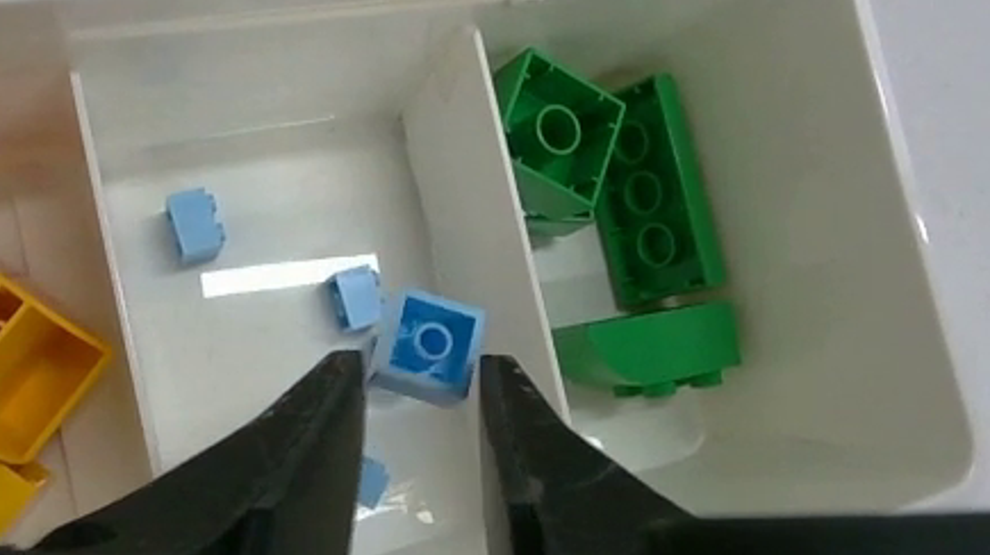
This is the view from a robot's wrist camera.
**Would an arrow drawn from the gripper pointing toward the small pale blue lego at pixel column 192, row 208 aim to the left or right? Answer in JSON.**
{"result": "left"}

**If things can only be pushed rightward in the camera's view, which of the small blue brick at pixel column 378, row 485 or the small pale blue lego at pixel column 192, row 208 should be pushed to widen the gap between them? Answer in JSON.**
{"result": "the small blue brick"}

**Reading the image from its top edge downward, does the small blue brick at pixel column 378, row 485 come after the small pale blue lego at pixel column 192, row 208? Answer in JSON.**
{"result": "yes"}

